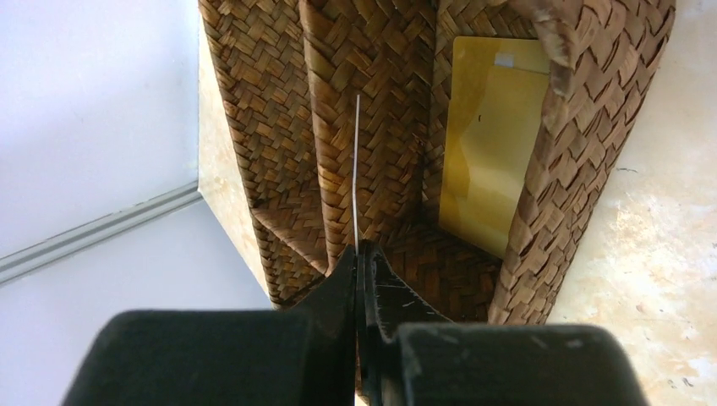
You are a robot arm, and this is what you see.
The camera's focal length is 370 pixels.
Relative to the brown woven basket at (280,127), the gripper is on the right.
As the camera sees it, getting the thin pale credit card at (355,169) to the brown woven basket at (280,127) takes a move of 0.054 m left, 0.035 m up and 0.068 m forward.
